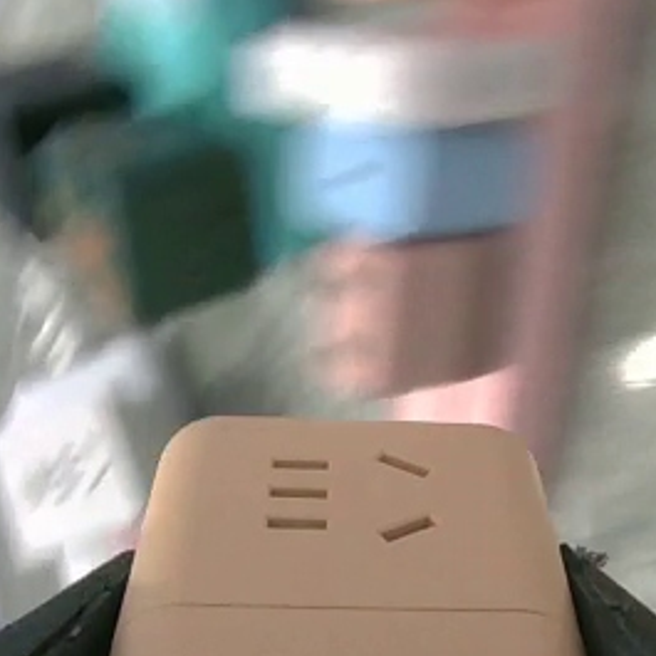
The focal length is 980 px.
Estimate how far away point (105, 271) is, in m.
0.33
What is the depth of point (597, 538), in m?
0.30
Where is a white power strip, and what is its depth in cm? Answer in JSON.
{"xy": [372, 75], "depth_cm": 22.8}
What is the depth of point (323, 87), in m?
0.24
